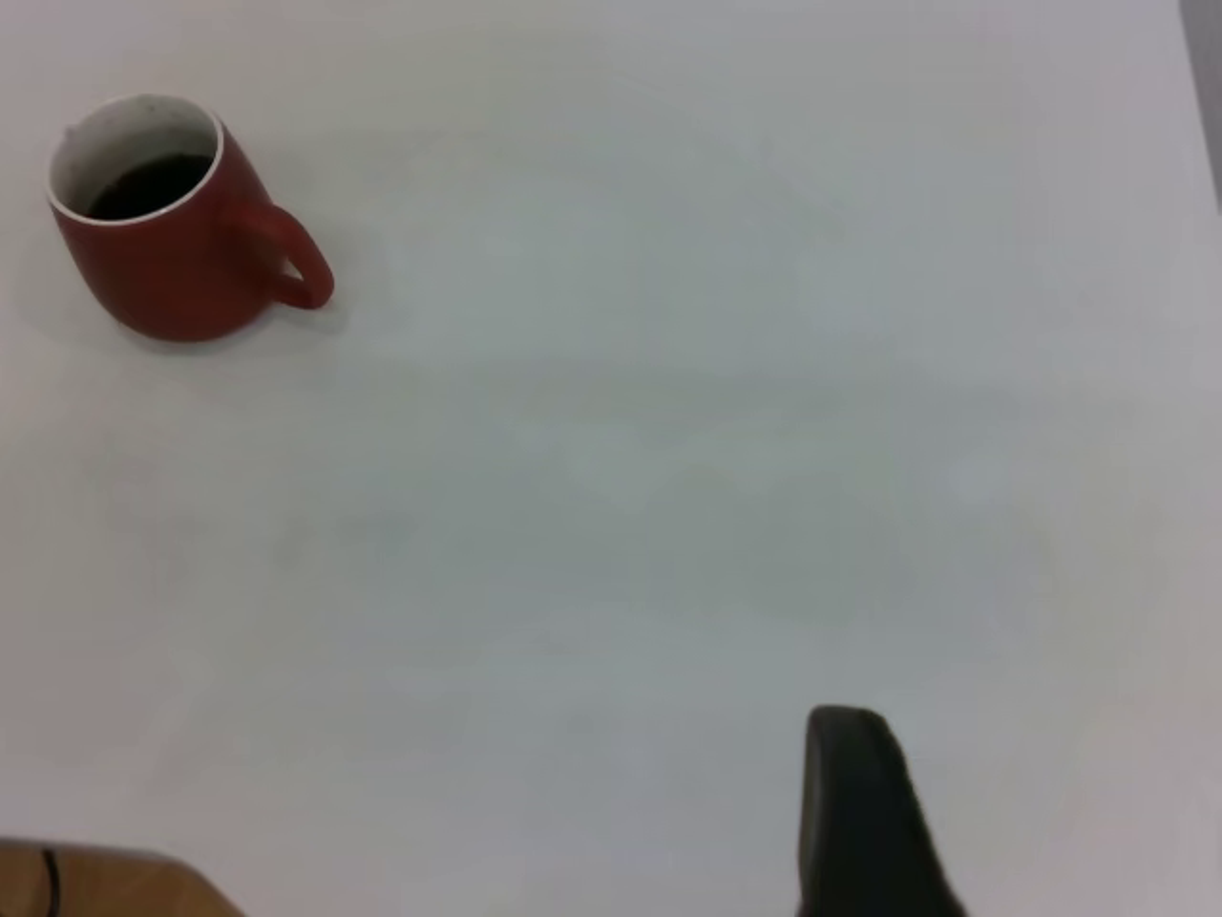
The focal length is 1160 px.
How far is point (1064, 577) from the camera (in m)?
0.51
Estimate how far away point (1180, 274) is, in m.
0.58
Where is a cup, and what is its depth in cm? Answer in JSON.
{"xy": [163, 258], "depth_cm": 52.3}
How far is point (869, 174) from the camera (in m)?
0.62
